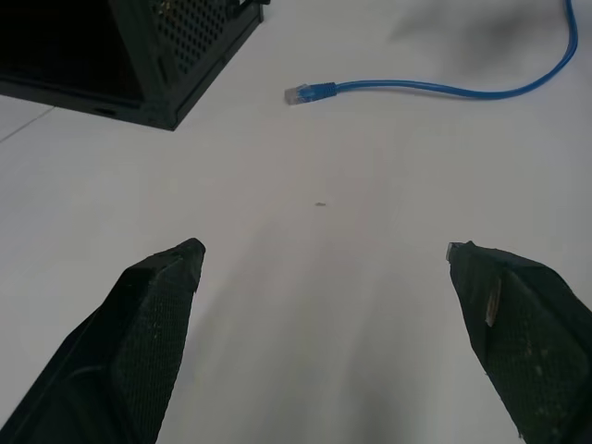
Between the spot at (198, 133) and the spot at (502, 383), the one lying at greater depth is the spot at (198, 133).
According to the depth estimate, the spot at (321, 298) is 17.8 cm from the camera.
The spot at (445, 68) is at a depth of 29.8 cm.
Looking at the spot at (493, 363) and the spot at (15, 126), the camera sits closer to the spot at (493, 363).
